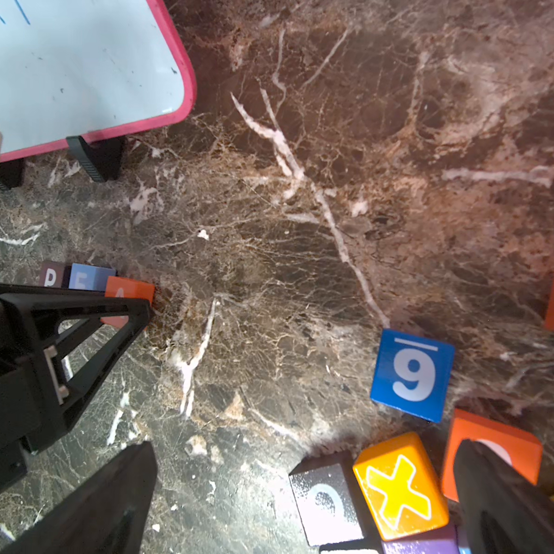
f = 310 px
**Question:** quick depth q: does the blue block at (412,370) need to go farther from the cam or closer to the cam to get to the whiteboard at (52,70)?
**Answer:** farther

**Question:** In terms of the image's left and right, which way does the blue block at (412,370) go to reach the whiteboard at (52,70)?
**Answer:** left

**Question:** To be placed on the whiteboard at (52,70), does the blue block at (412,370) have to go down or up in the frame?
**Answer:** up

